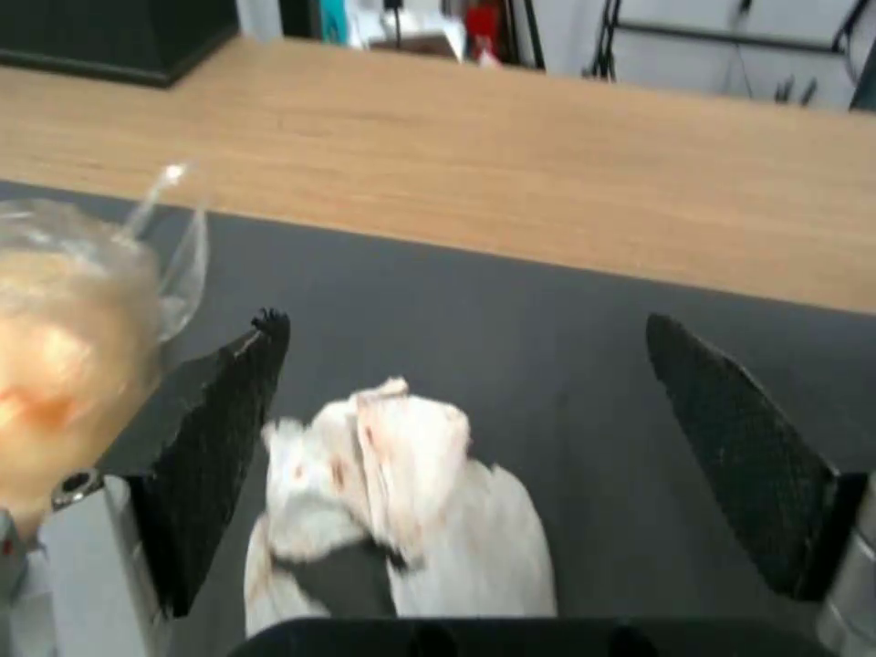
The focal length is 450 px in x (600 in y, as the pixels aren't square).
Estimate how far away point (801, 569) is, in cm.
7.6
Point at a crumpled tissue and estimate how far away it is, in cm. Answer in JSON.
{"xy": [402, 493], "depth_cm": 13.2}
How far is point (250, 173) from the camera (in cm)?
27.1
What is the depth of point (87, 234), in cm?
15.7
